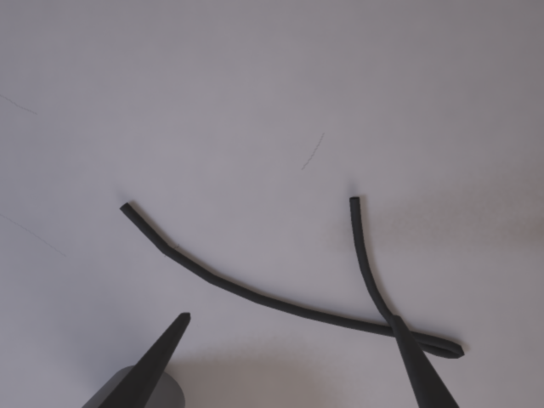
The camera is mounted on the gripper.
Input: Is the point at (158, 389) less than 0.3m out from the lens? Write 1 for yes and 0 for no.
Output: 1
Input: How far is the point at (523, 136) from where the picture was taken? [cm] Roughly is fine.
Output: 19
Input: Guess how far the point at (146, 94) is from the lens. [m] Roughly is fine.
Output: 0.21
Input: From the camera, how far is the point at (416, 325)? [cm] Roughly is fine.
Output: 22
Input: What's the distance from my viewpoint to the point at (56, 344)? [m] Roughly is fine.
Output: 0.26
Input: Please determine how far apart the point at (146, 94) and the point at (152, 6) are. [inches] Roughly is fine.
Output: 2
